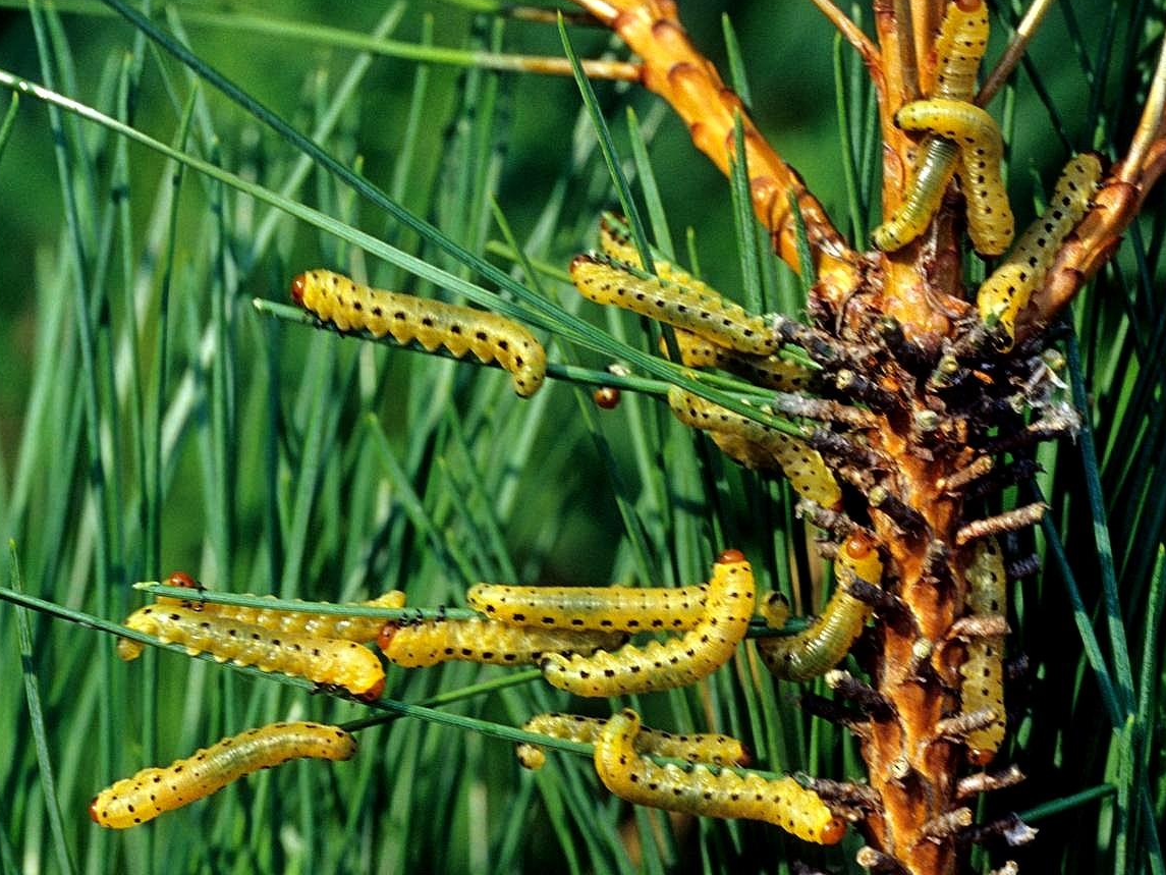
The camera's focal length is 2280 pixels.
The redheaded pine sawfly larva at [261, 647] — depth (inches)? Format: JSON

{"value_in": 7.7}

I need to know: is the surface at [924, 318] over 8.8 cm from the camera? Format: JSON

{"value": true}

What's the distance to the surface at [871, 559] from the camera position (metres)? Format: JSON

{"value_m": 0.196}

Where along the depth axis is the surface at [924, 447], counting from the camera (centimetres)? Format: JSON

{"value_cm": 19.8}

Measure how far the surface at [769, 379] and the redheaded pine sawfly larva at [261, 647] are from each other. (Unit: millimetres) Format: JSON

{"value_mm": 52}

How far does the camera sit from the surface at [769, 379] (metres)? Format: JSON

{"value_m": 0.207}

